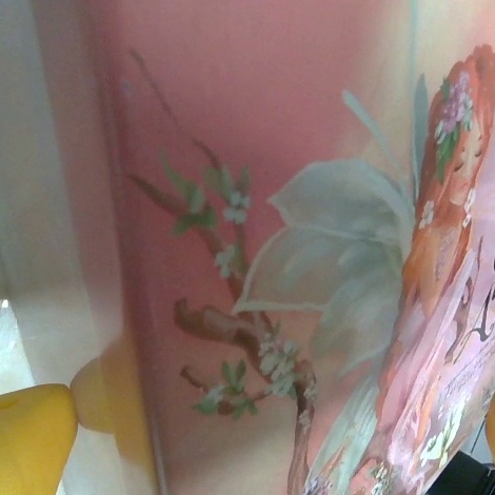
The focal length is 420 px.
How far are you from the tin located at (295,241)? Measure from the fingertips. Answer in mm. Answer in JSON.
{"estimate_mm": 43}
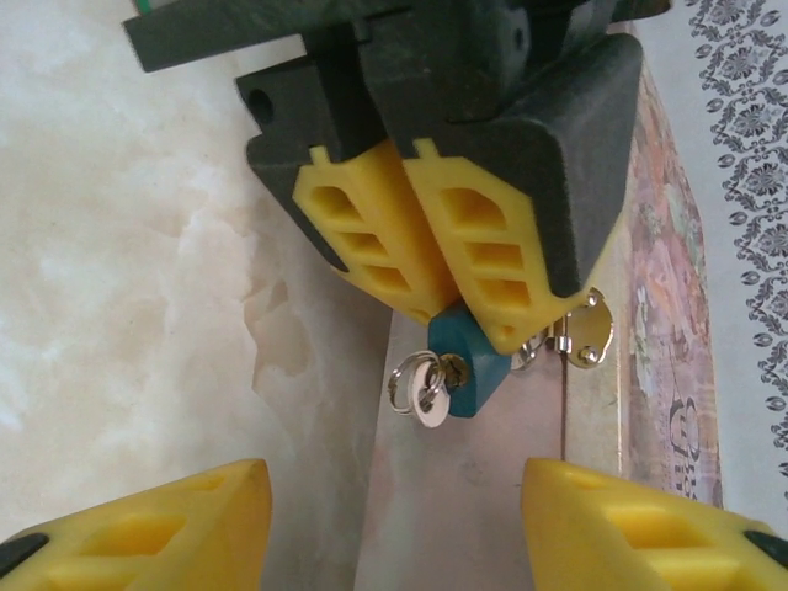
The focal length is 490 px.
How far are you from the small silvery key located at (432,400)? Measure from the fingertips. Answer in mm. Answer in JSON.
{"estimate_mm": 21}
